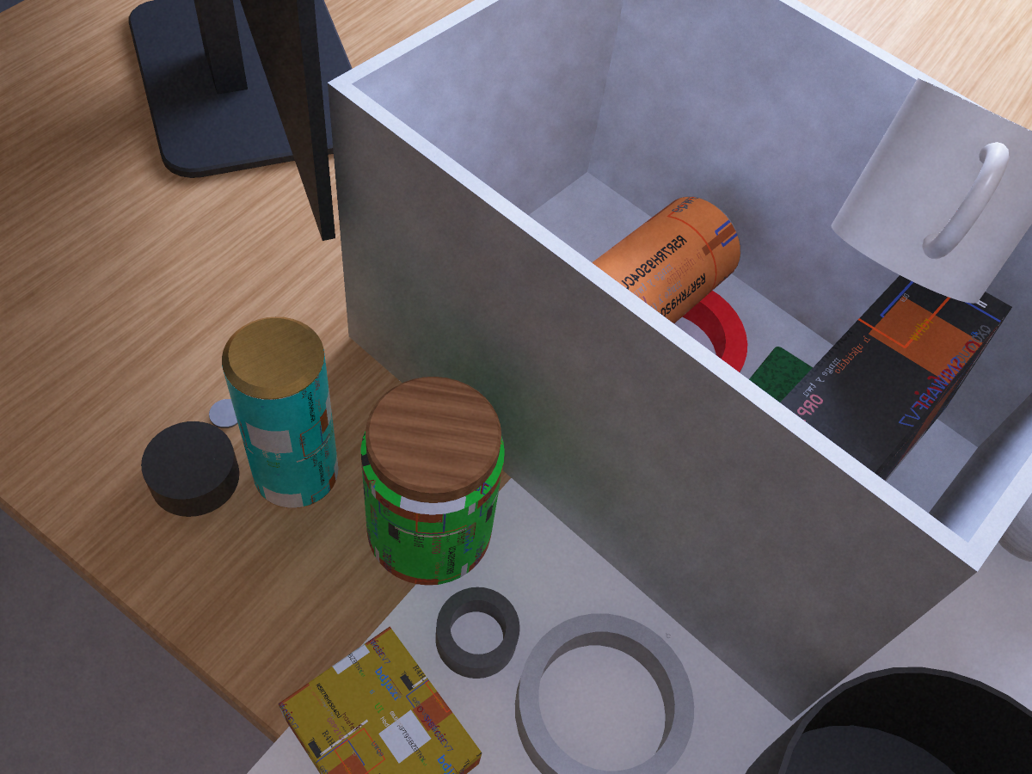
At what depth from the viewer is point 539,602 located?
0.583 meters

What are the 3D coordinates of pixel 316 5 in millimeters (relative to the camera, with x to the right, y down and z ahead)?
(-180, -343, 866)

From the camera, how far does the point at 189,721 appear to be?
131.2cm

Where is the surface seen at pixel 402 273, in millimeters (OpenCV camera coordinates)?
(-67, -67, 566)

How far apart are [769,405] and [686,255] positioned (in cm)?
23.6

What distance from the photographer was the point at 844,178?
618 millimetres

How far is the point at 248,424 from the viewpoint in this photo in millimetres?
522

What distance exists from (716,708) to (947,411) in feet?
0.907

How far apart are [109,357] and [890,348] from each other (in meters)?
0.497

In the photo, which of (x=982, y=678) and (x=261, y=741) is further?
(x=261, y=741)

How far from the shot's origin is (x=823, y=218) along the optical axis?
0.649 metres

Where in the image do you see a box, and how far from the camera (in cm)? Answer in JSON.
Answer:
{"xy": [378, 716], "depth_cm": 51.0}

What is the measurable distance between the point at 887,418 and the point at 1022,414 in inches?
4.53

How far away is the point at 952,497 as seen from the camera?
1.881 feet

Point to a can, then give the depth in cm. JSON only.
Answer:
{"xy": [283, 409], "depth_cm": 50.5}

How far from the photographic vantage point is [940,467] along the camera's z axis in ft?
2.170

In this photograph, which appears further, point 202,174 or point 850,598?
point 202,174

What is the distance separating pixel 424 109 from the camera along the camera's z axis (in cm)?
56.2

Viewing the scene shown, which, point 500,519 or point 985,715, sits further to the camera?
point 500,519
